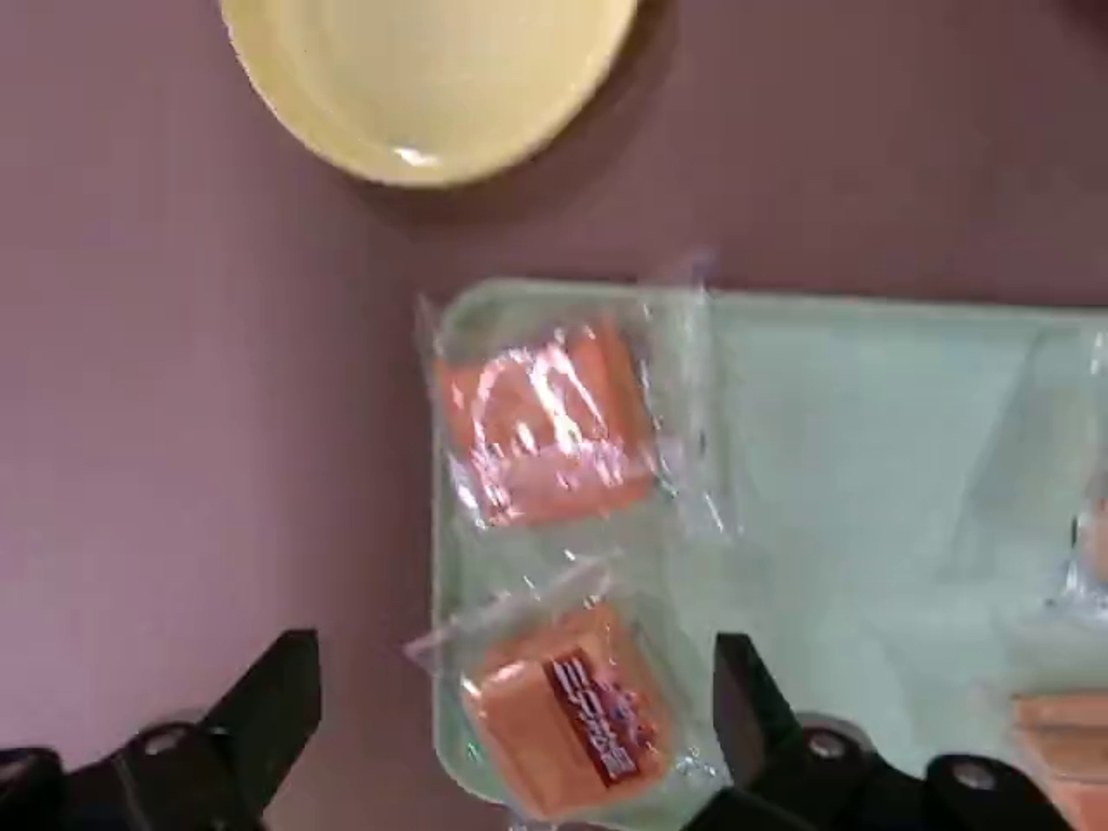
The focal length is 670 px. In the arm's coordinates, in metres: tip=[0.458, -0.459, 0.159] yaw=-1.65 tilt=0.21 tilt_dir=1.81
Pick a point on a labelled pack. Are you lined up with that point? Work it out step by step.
Labelled pack: at (563, 702)
Where the gripper would land: (599, 497)
Error right in the picture: about -0.012 m
Error up in the picture: about -0.086 m
Picture right, in the arm's axes = (cos(yaw), sin(yaw)) = (cos(-1.65), sin(-1.65)) = (-0.079, -0.997)
Picture up, in the arm's axes = (-sin(yaw), cos(yaw)) = (0.997, -0.079)
Move = error right * picture right + error up * picture up = -0.012 * (-0.079, -0.997) + (-0.086) * (0.997, -0.079) = (-0.085, 0.019) m
Target = tip + move = (0.458, -0.459) + (-0.085, 0.019) = (0.373, -0.440) m
Distance to move = sqrt((-0.085)^2 + 0.019^2) = 0.087 m
Lined up (within 0.02 m)? 0.087 >= 0.02, so no
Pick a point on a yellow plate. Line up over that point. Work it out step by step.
Yellow plate: at (435, 78)
Where the gripper would land: (599, 497)
Error right in the picture: about -0.078 m
Error up in the picture: about 0.171 m
Picture right, in the arm's axes = (cos(yaw), sin(yaw)) = (cos(-1.65), sin(-1.65)) = (-0.079, -0.997)
Picture up, in the arm's axes = (-sin(yaw), cos(yaw)) = (0.997, -0.079)
Move = error right * picture right + error up * picture up = -0.078 * (-0.079, -0.997) + 0.171 * (0.997, -0.079) = (0.177, 0.064) m
Target = tip + move = (0.458, -0.459) + (0.177, 0.064) = (0.635, -0.395) m
Distance to move = sqrt(0.177^2 + 0.064^2) = 0.188 m
Lined up before moving (within 0.02 m)? 0.188 >= 0.02, so no
